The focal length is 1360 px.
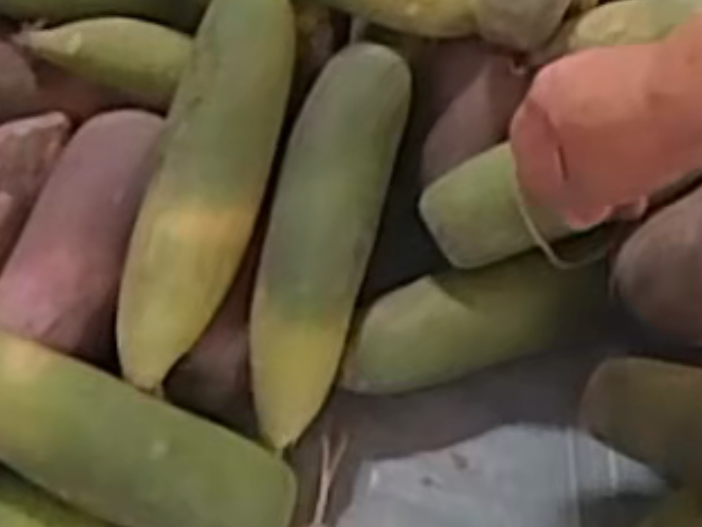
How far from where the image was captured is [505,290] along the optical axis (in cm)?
69.9

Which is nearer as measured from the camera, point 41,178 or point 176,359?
point 176,359

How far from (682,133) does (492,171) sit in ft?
0.627

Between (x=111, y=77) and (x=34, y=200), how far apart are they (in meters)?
0.077

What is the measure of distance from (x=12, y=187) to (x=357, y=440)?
227mm

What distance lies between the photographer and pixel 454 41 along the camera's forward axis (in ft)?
2.409

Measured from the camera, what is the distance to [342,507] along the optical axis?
70.6cm

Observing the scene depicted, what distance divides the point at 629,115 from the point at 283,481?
26.2 cm

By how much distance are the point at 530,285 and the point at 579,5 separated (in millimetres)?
158

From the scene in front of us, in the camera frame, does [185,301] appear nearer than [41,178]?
Yes

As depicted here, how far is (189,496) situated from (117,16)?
270 millimetres

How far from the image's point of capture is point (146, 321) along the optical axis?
66.3 centimetres

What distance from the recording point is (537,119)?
571 millimetres

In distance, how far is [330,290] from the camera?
2.234 ft

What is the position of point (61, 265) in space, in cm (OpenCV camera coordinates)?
(-14.4, 0.0, 70.5)

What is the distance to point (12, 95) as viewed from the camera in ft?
2.504

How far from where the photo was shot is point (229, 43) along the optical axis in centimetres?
69.2

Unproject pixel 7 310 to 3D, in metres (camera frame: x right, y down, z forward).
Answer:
(-0.169, 0.022, 0.701)

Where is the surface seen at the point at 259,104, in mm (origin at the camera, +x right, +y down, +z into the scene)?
(-46, -80, 688)

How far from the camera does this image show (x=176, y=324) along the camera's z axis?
0.665 meters
